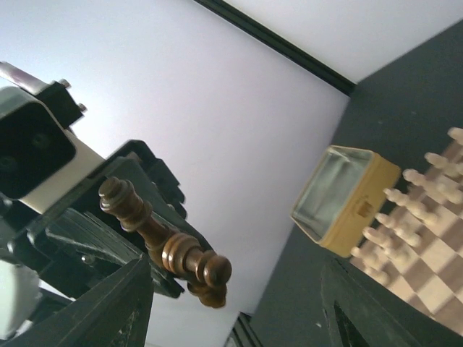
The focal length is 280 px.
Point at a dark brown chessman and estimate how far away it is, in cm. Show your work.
Pixel: (176, 251)
Opposite edges: (101, 185), (226, 291)
Span in the image = √((226 − 101)² + (291 − 185)²) = 164 px
Real span ≈ 6.5 cm
Distance = focal length × real span ÷ span in the image = 280 × 6.5 ÷ 164 = 11.1 cm
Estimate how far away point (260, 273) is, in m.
0.782
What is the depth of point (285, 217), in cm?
80.8
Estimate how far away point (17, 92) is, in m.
0.138
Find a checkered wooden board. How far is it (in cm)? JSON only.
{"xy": [428, 282], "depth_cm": 30.0}
